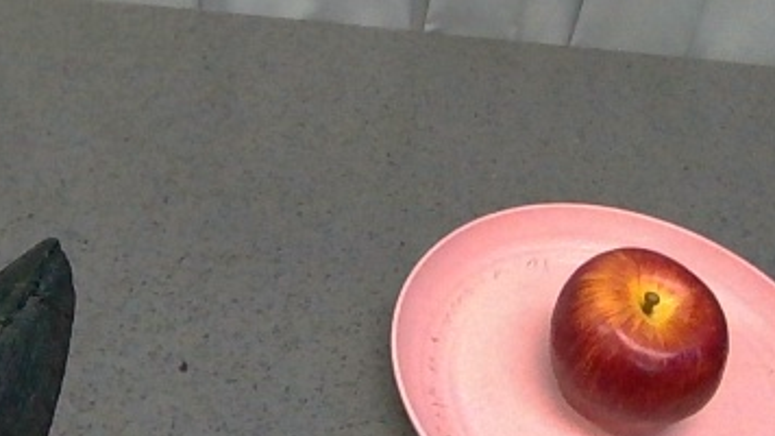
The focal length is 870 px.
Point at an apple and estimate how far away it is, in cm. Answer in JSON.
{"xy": [641, 338], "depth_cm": 38.2}
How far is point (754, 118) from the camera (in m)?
0.670
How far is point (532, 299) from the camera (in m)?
0.481
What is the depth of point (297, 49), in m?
0.716
